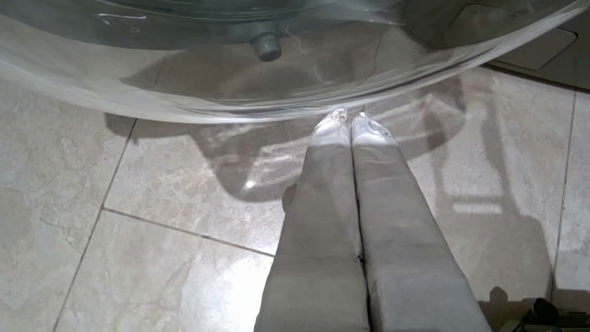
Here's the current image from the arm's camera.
Prompt: Work out how far the spot at <549, 182> is from the camera's viewpoint. I need it in inches.
Response: 27.4 in.

Prompt: How far away from the viewer does the spot at <237, 321> sit? I need it in inches.
Response: 25.4 in.

Prompt: What's farther from the viewpoint: the spot at <423, 166> or the spot at <527, 315>?
Response: The spot at <423, 166>.

Prompt: How long would a straight line from the spot at <549, 182> to the spot at <423, 166> be? I need it in inches.
Response: 7.9 in.

Prompt: What's the camera depth reading for the spot at <71, 136>? I need it in inches.
Response: 27.9 in.

Prompt: How far does the spot at <118, 171> lie from the point of view of this shot? I need it in inches.
Response: 27.4 in.

Prompt: Tell me how far into the scene the spot at <54, 262> sits, measured from the camera. I need it in inches.
Response: 26.1 in.

